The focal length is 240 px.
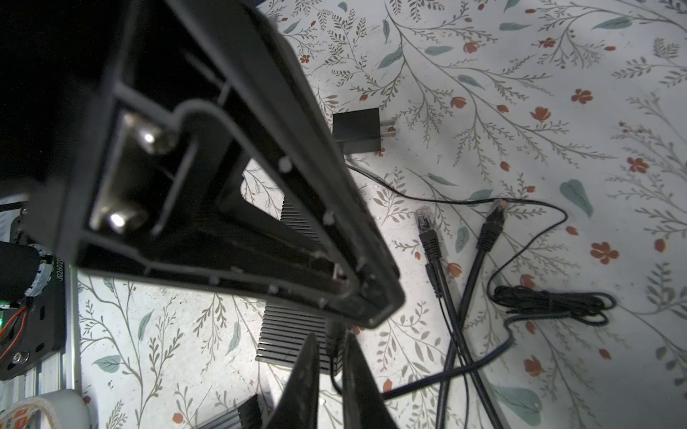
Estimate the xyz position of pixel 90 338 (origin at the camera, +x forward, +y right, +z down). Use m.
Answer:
(0.256, -0.256, 0.129)

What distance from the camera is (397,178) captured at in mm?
243

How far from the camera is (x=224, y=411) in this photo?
0.20 meters

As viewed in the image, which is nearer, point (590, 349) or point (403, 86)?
point (590, 349)

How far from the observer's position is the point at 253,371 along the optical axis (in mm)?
212

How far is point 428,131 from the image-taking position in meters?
0.25

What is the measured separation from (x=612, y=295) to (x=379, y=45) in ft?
1.05

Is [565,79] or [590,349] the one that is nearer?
[590,349]

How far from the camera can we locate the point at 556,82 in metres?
0.24

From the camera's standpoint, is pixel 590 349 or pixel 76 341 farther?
pixel 76 341

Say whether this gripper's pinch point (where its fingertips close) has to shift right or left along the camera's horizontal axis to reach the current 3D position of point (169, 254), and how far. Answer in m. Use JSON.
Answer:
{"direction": "left", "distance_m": 0.040}

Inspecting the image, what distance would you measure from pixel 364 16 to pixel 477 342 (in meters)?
0.38

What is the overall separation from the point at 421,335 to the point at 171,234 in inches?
7.70

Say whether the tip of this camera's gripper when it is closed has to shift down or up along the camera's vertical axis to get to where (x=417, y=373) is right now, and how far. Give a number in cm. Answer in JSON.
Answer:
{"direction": "down", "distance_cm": 6.9}

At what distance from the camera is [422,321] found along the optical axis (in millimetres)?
198

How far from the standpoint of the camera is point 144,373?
0.759 ft

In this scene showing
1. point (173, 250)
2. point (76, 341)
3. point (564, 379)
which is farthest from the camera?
point (76, 341)

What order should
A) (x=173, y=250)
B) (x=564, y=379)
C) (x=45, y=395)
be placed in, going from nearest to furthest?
(x=173, y=250) → (x=564, y=379) → (x=45, y=395)

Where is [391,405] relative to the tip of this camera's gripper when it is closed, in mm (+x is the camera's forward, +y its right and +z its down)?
(89, 47, 90)

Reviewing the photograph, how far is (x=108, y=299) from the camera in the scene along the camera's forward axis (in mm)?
267

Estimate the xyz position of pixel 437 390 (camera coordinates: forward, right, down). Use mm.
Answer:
(180, 80, 127)

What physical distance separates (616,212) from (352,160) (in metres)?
0.22

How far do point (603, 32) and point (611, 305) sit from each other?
25.8cm

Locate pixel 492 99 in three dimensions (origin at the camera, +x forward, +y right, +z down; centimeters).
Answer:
(24.9, 16.7, -10.7)

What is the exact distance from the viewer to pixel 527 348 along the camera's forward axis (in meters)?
0.18

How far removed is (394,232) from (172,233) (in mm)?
191

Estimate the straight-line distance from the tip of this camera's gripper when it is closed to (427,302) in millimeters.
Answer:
136
